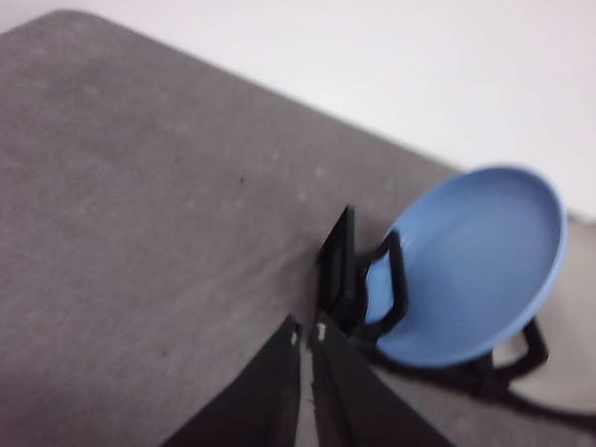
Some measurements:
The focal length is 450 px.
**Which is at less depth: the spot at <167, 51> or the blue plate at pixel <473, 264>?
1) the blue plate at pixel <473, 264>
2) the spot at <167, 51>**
1

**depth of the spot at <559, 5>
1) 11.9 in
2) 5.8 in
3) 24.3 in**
3

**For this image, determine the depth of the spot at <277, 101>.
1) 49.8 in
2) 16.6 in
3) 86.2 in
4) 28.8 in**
4

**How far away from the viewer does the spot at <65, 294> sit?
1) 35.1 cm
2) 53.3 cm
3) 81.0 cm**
1

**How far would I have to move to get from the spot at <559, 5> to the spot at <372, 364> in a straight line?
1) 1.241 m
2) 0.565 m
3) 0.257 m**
2

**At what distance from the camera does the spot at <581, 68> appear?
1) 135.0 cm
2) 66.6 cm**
2

